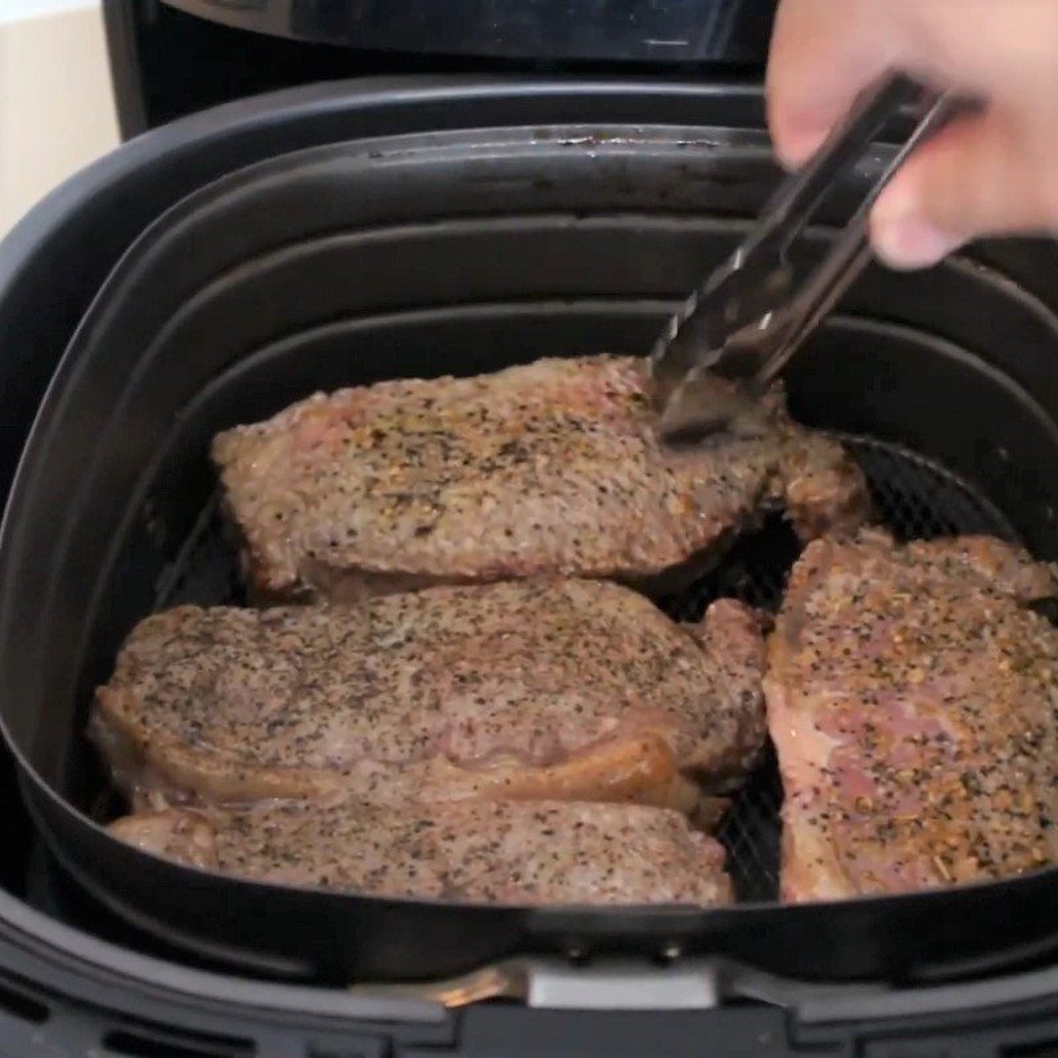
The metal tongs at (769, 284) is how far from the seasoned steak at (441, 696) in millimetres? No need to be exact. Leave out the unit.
130
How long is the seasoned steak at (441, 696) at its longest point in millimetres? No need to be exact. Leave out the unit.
161
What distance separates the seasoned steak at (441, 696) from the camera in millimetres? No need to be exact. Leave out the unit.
535
